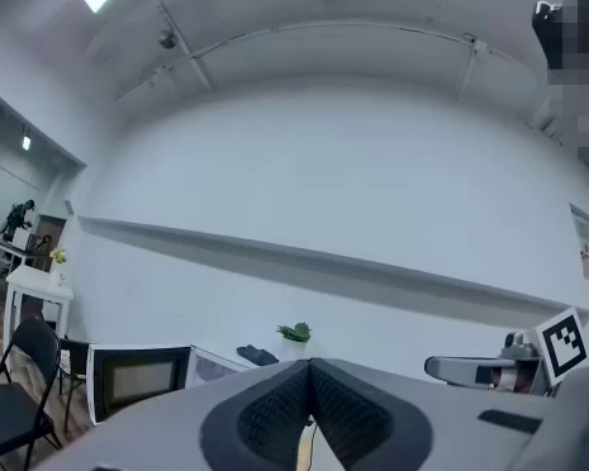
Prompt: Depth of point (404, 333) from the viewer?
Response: 28.1 in.

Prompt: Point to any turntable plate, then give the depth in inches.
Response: Turntable plate not visible.

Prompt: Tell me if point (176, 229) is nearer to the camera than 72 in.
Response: Yes.

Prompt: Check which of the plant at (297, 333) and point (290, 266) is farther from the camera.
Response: Point (290, 266).

